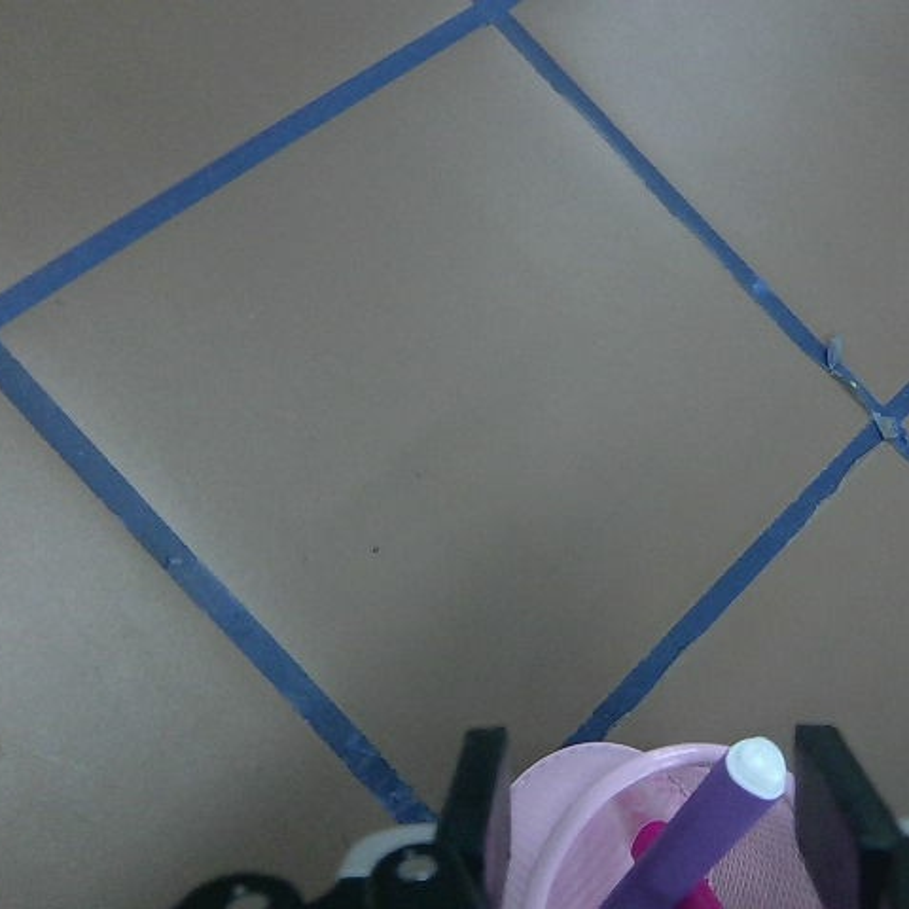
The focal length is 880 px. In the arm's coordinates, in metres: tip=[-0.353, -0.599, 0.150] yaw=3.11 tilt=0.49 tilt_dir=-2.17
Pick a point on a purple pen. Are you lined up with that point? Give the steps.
Purple pen: pixel (748, 777)
Where the gripper would land: (504, 753)
Gap right in the picture ≈ 0.036 m
Gap up in the picture ≈ -0.004 m
Picture right, in the arm's axes = (cos(yaw), sin(yaw)) = (cos(3.11), sin(3.11)) = (-1.000, 0.032)
Picture up, in the arm's axes = (-sin(yaw), cos(yaw)) = (-0.032, -1.000)
Move = gap right · picture right + gap up · picture up = 0.036 · (-1.000, 0.032) + (-0.004) · (-0.032, -1.000) = (-0.036, 0.005) m
Target = tip + move = (-0.353, -0.599) + (-0.036, 0.005) = (-0.389, -0.594) m
Distance to move = √((-0.036)² + 0.005²) = 0.036 m
Lined up (within 0.02 m)? 0.036 ≥ 0.02, so no
